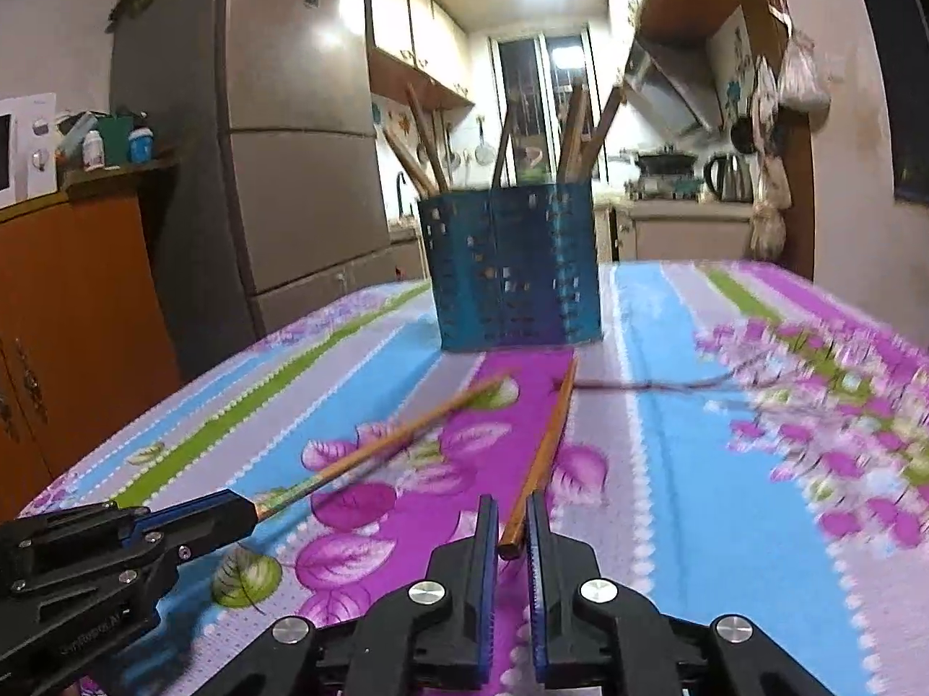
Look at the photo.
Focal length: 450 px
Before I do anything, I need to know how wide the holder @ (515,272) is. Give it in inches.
5.6 inches.

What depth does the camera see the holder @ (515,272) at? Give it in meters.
0.349 meters.

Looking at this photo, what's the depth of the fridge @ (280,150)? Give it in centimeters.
76.9 centimeters.

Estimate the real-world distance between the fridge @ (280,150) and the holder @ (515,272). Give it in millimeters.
775 millimeters.

